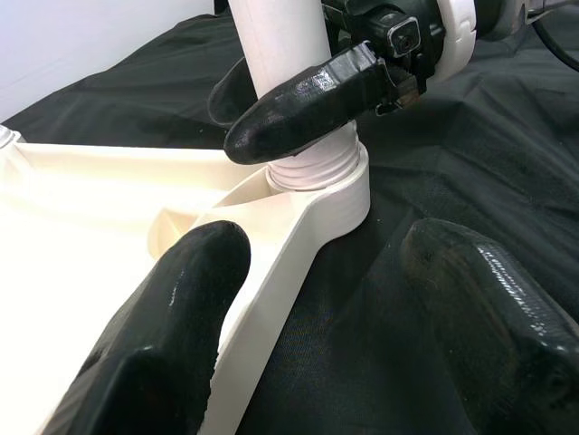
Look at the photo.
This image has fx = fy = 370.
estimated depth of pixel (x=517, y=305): 0.061 m
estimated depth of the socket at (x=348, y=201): 0.187 m
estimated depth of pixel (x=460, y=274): 0.071 m
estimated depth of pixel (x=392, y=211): 0.197 m
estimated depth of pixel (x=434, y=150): 0.221 m
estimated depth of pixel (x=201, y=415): 0.070 m
